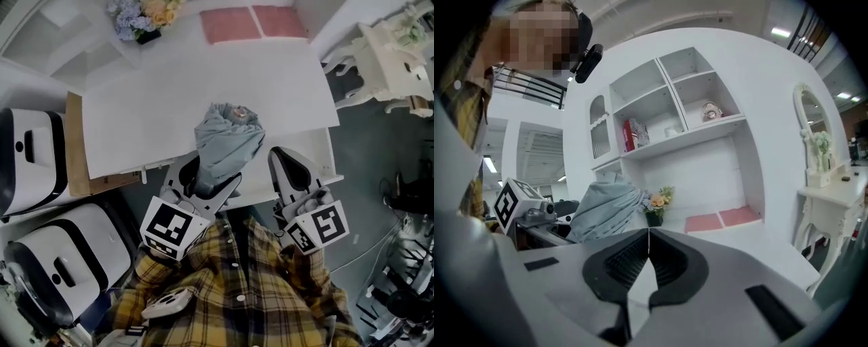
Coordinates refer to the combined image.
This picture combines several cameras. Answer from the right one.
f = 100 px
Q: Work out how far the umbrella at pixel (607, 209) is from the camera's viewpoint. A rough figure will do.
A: 11 centimetres
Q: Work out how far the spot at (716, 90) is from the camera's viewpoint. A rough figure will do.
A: 44 centimetres
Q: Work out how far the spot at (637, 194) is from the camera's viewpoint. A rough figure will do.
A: 14 centimetres
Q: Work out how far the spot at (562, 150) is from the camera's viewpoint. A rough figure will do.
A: 220 centimetres
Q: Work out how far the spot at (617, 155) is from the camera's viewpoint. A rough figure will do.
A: 57 centimetres
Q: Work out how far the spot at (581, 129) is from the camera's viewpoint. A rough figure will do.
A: 109 centimetres
